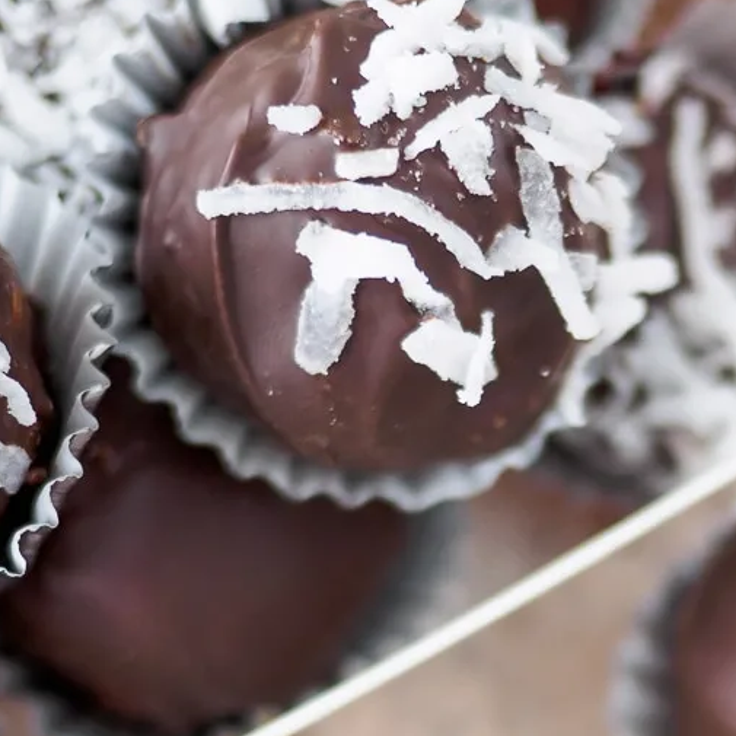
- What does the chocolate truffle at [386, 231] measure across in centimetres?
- 3.0 cm.
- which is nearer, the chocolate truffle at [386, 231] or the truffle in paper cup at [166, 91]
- The chocolate truffle.
